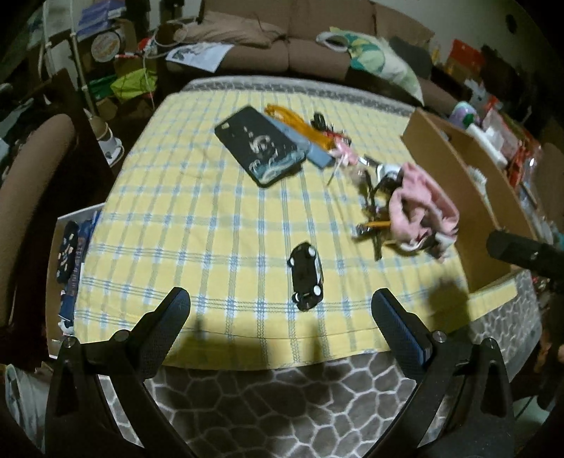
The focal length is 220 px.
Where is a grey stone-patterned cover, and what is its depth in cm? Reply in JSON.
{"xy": [282, 405], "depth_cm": 15.1}
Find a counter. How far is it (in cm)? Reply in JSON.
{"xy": [183, 211], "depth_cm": 24.7}
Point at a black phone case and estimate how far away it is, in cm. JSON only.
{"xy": [260, 144], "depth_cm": 29.7}
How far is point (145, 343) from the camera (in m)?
0.06
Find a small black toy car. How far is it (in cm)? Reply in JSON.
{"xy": [306, 277], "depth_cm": 20.3}
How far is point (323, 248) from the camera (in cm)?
24.3
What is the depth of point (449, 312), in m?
0.21
